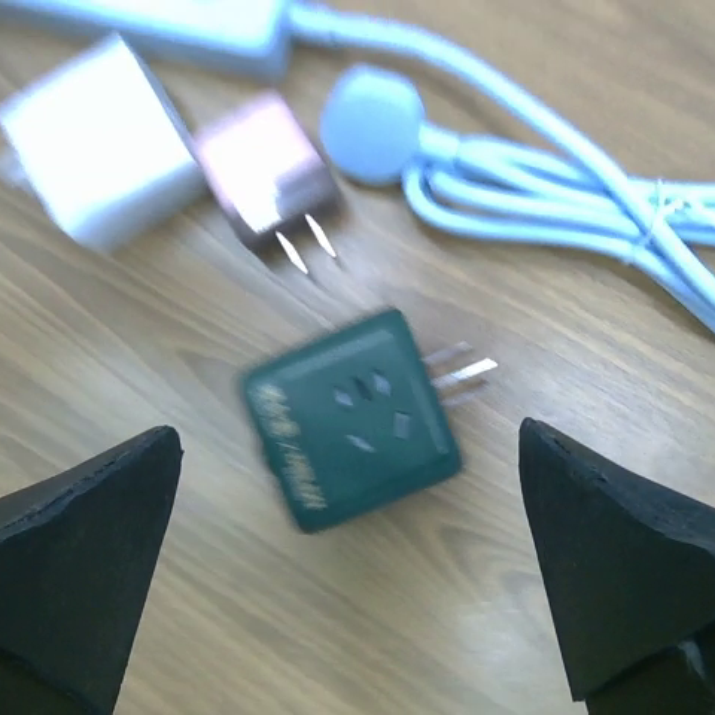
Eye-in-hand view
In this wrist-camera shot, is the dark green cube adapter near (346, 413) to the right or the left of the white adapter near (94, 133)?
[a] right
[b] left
[a] right

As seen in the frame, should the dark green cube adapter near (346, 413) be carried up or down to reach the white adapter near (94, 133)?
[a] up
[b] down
[a] up

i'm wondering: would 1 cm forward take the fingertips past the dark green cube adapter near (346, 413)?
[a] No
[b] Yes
[a] No

